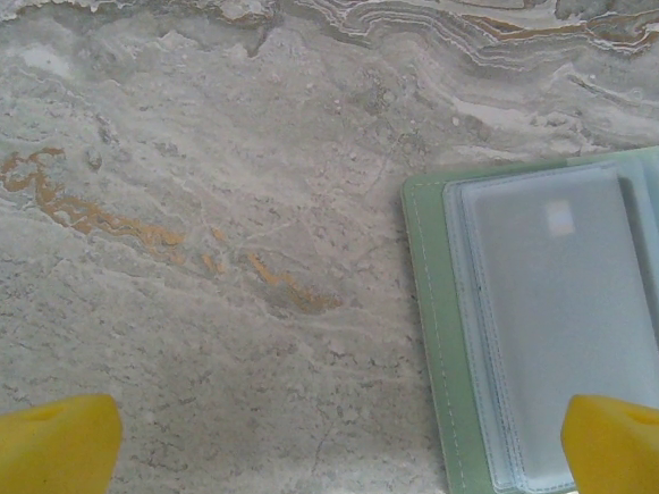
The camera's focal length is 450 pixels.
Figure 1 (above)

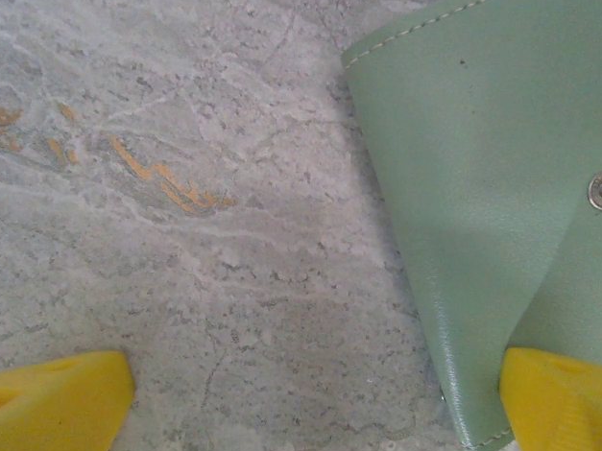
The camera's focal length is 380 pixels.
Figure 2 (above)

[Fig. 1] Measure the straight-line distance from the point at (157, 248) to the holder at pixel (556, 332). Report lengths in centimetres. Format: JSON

{"value_cm": 12.7}

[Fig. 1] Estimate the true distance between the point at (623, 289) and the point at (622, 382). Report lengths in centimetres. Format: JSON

{"value_cm": 2.9}

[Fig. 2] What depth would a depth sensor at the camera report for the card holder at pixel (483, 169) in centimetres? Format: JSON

{"value_cm": 8.1}

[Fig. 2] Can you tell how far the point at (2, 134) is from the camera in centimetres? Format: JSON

{"value_cm": 8.9}

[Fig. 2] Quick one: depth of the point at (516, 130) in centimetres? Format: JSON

{"value_cm": 8.0}

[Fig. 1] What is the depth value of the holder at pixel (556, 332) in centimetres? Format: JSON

{"value_cm": 13.4}

